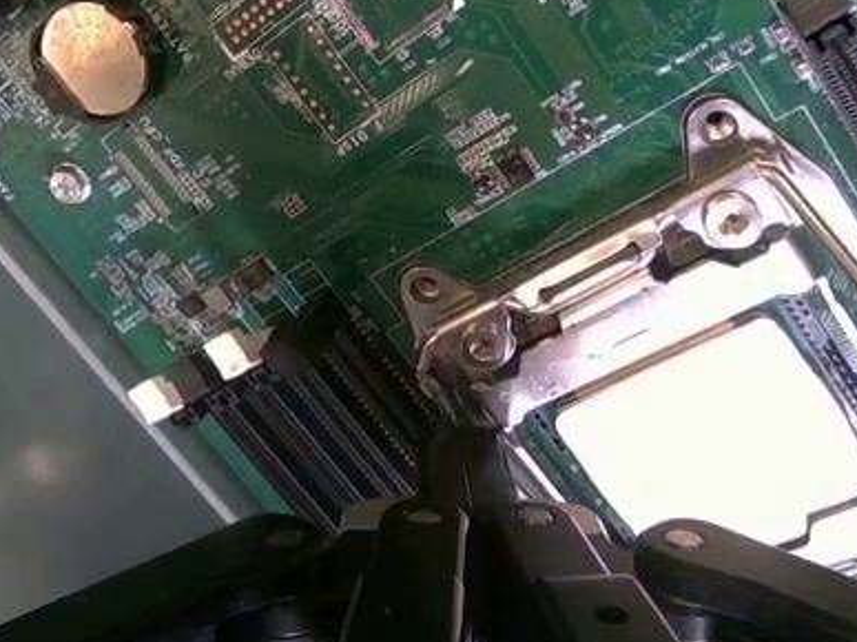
Prompt: Find the depth of the cpu cover seen at 632,297. Give it in centimetres.
Response: 14.0

Prompt: Can I get the width of the coin battery seen at 94,58, in centimetres?
Response: 2.0

Prompt: Checking: how far is the hinge screw seen at 479,344 from my camera right now, in centimetres?
Response: 15.1

